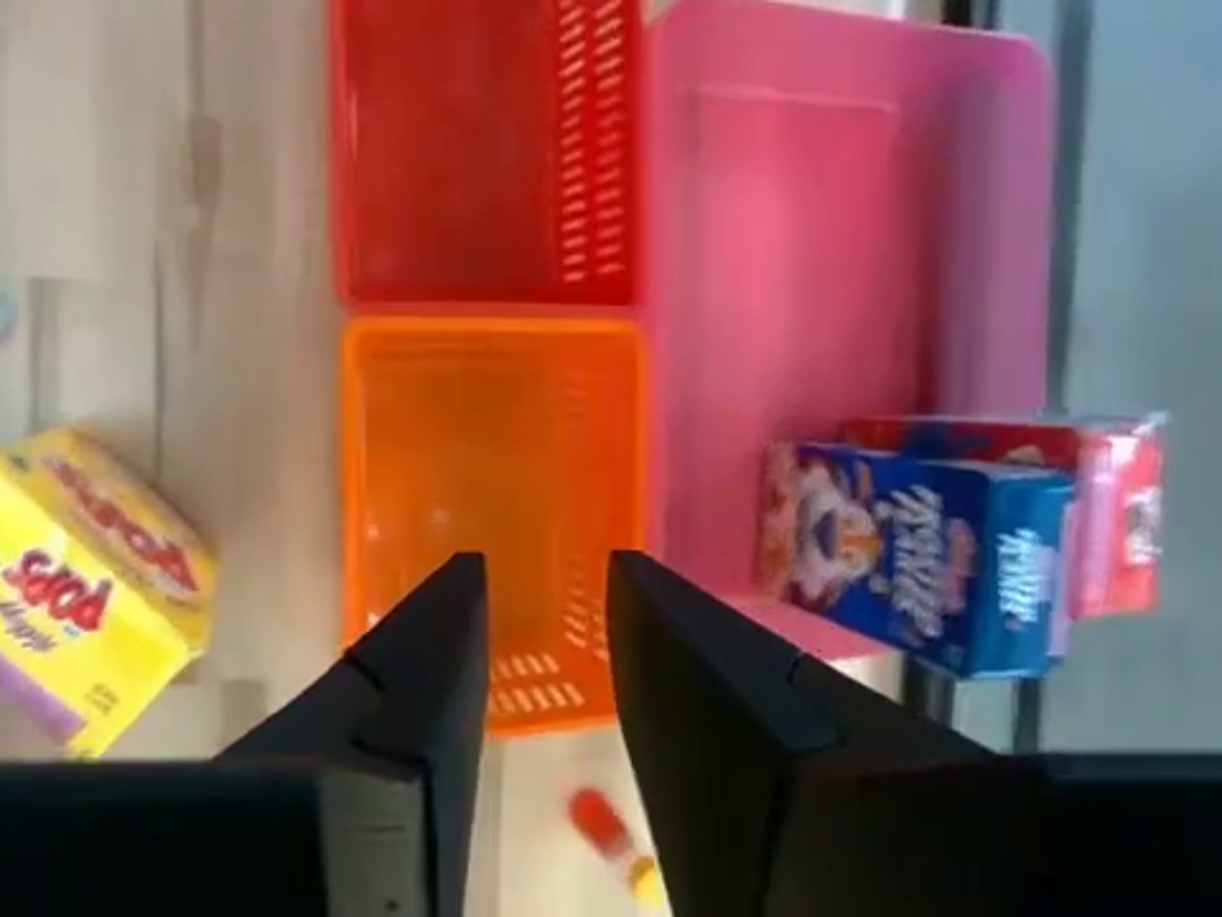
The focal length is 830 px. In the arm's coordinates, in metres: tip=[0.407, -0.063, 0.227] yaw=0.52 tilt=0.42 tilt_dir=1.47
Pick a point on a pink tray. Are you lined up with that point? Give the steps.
Pink tray: pixel (849, 230)
Going straight down, the gripper lands at: (367, 490)
Gap right in the picture ≈ 0.230 m
Gap up in the picture ≈ 0.123 m
Picture right, in the arm's axes = (cos(yaw), sin(yaw)) = (cos(0.52), sin(0.52)) = (0.868, 0.497)
Picture up, in the arm's axes = (-sin(yaw), cos(yaw)) = (-0.497, 0.868)
Move = gap right × picture right + gap up × picture up = 0.230 × (0.868, 0.497) + 0.123 × (-0.497, 0.868) = (0.139, 0.221) m
Target = tip + move = (0.407, -0.063) + (0.139, 0.221) = (0.546, 0.158) m
Distance to move = √(0.139² + 0.221²) = 0.261 m
Lined up (within 0.02 m)? 0.261 ≥ 0.02, so no
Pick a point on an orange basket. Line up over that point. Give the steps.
Orange basket: pixel (492, 497)
Going straight down, the gripper lands at: (367, 490)
Gap right in the picture ≈ 0.054 m
Gap up in the picture ≈ -0.003 m
Picture right, in the arm's axes = (cos(yaw), sin(yaw)) = (cos(0.52), sin(0.52)) = (0.868, 0.497)
Picture up, in the arm's axes = (-sin(yaw), cos(yaw)) = (-0.497, 0.868)
Move = gap right × picture right + gap up × picture up = 0.054 × (0.868, 0.497) + (-0.003) × (-0.497, 0.868) = (0.048, 0.024) m
Target = tip + move = (0.407, -0.063) + (0.048, 0.024) = (0.455, -0.039) m
Distance to move = √(0.048² + 0.024²) = 0.054 m
Lined up already (within 0.02 m)? 0.054 ≥ 0.02, so no
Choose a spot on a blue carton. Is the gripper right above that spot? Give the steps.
Blue carton: pixel (940, 551)
Going straight down, the gripper lands at: (367, 490)
Gap right in the picture ≈ 0.194 m
Gap up in the picture ≈ -0.018 m
Picture right, in the arm's axes = (cos(yaw), sin(yaw)) = (cos(0.52), sin(0.52)) = (0.868, 0.497)
Picture up, in the arm's axes = (-sin(yaw), cos(yaw)) = (-0.497, 0.868)
Move = gap right × picture right + gap up × picture up = 0.194 × (0.868, 0.497) + (-0.018) × (-0.497, 0.868) = (0.177, 0.081) m
Target = tip + move = (0.407, -0.063) + (0.177, 0.081) = (0.584, 0.018) m
Distance to move = √(0.177² + 0.081²) = 0.195 m
Lined up (within 0.02 m)? 0.195 ≥ 0.02, so no
